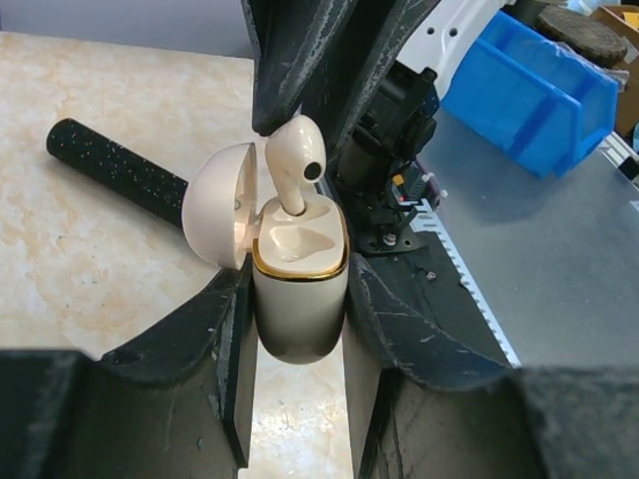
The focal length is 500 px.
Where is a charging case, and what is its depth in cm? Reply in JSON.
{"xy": [301, 301], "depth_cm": 10.8}
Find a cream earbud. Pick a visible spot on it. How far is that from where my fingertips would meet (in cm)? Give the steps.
Where the fingertips would meet: pixel (298, 266), depth: about 14.9 cm
Cream earbud: pixel (298, 160), depth: about 12.2 cm
Ahead = object depth - fingertip depth = 12.2 - 14.9 = -2.7 cm
Right of the fingertips: about 0.0 cm
Down from the fingertips: about -2.9 cm
Distance = sqrt(ahead^2 + right^2 + down^2) = sqrt((-2.7)^2 + 0.0^2 + (-2.9)^2) = 4.0 cm
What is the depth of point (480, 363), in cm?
7.1
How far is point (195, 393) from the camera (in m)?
0.061
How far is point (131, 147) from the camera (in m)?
0.505
